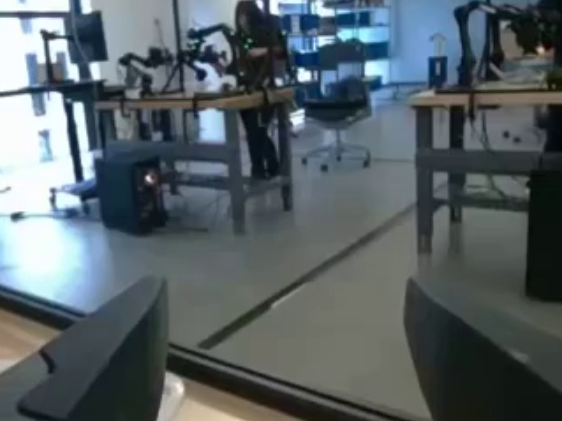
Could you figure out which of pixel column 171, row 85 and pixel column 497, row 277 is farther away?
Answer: Pixel column 171, row 85.
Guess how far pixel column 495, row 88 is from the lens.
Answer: 226 cm.
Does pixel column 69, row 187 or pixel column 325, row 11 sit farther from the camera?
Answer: Pixel column 325, row 11.
